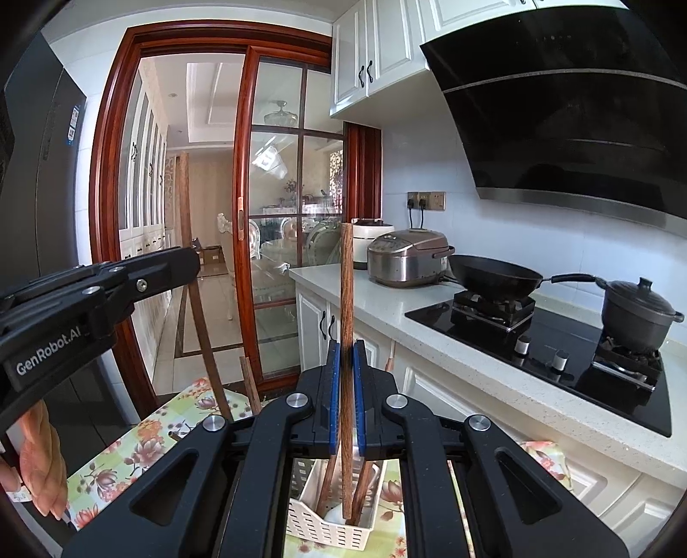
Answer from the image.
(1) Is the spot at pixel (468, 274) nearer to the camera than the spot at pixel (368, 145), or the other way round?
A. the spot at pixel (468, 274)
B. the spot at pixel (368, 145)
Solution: A
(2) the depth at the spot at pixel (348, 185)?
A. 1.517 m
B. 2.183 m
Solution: A
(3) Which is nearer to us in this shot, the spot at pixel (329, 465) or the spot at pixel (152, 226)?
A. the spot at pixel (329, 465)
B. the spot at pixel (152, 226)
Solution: A
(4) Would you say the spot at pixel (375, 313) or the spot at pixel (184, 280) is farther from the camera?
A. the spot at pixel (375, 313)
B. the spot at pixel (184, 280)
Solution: A
